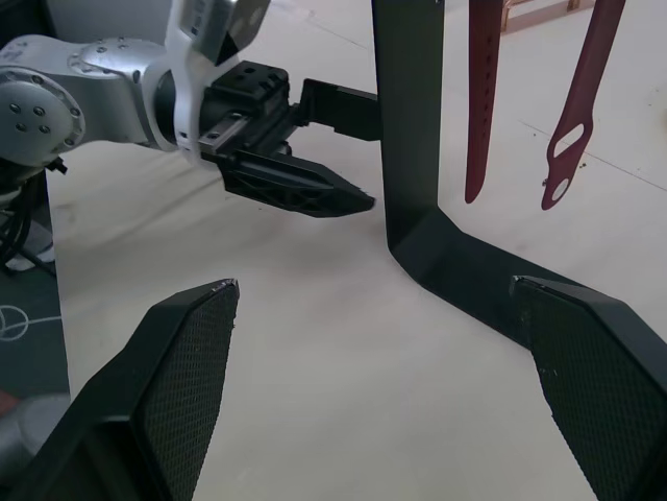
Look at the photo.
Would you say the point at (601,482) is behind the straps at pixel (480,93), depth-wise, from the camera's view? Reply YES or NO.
NO
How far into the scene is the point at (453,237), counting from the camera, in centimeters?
The camera sees the point at (453,237) at a depth of 26.7 cm.
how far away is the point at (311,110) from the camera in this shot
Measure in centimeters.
The point at (311,110) is at a depth of 25.4 cm.
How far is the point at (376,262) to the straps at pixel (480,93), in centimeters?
The Euclidean distance from the point at (376,262) to the straps at pixel (480,93) measures 13.1 cm.
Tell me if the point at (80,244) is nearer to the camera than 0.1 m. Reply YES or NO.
NO
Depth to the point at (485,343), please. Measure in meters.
The point at (485,343) lies at roughly 0.217 m from the camera.
